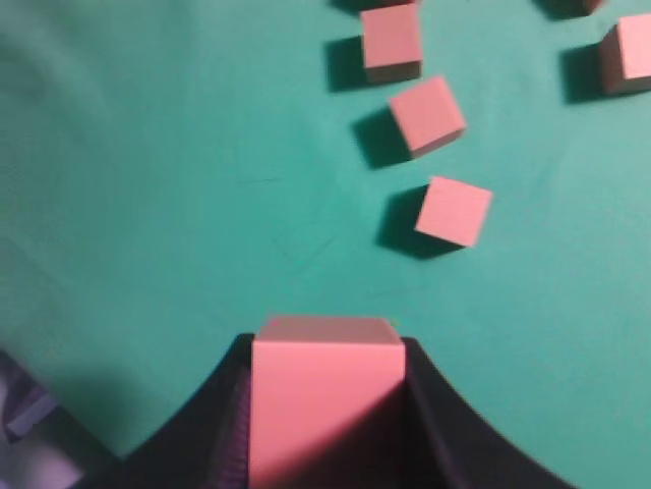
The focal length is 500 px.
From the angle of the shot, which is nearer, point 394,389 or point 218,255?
point 394,389

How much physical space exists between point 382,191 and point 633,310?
5.81 inches

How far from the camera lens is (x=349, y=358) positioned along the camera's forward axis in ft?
0.322

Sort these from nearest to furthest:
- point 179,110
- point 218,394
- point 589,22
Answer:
point 218,394 → point 589,22 → point 179,110

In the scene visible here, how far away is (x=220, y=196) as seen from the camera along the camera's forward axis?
0.310 metres

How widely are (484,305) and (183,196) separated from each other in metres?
0.192

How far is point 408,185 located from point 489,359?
0.107 metres

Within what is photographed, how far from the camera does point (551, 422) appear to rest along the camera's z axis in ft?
0.897

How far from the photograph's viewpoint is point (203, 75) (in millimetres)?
313

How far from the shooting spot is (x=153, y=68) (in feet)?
1.050

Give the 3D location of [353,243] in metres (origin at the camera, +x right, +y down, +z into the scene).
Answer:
(0.015, 0.011, 0.294)

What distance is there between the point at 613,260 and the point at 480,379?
9.6 centimetres

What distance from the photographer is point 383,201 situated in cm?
29.1

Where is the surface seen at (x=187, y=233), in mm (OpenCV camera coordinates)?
(-88, 5, 314)

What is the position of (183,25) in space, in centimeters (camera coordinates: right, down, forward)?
(-9.1, -12.6, 31.6)

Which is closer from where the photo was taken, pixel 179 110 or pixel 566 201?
pixel 566 201

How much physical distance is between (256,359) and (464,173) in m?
0.213

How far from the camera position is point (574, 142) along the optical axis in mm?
272

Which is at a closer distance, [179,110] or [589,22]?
[589,22]

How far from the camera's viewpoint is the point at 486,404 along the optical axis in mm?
279

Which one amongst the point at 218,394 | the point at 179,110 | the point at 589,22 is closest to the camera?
the point at 218,394

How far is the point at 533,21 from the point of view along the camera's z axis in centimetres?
27.6

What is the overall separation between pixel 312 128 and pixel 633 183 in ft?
0.582
